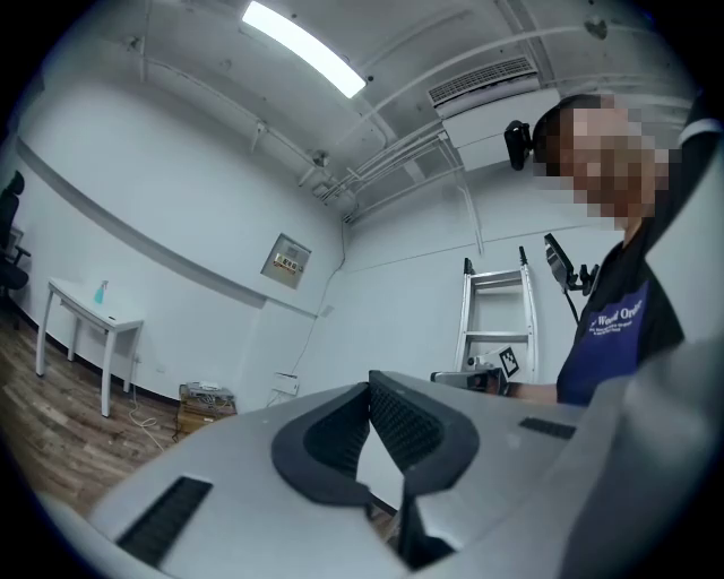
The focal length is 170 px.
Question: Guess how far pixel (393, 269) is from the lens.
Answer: 173 cm

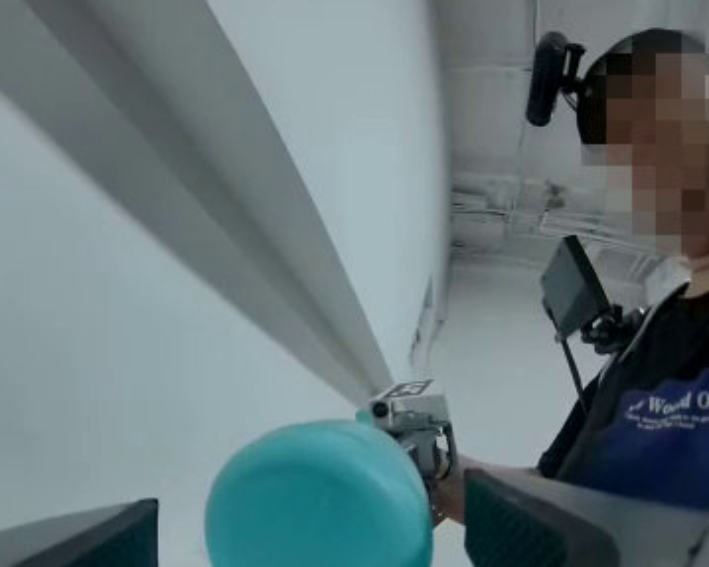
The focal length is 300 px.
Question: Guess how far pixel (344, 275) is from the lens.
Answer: 66 cm

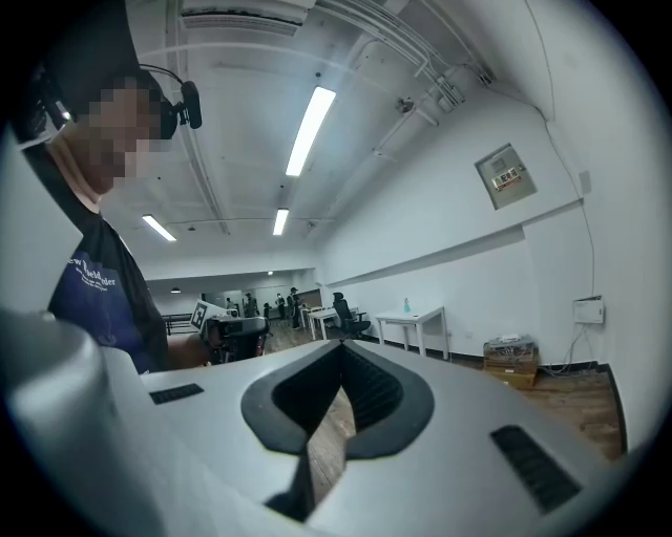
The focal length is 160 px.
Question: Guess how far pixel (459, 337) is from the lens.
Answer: 166 cm

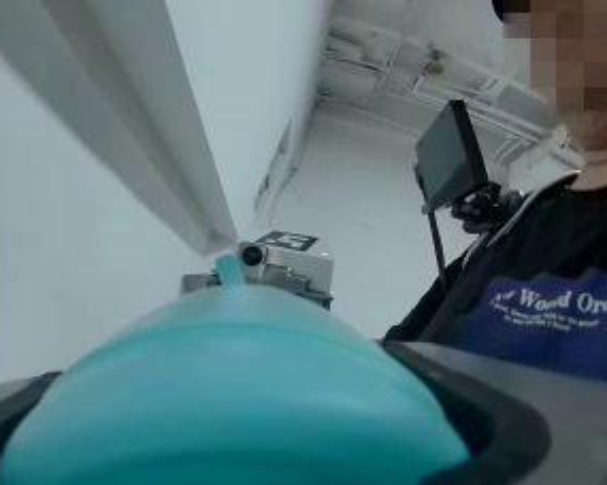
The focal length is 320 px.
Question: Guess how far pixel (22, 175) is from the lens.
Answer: 37 cm

